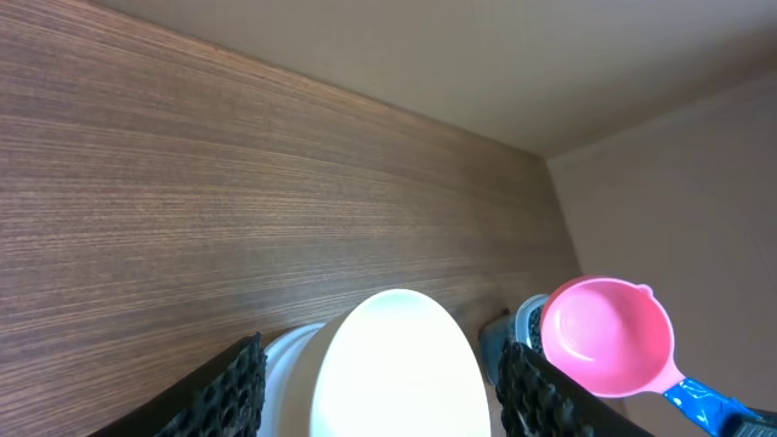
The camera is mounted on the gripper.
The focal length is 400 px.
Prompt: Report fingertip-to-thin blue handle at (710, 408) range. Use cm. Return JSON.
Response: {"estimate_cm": 24.5}

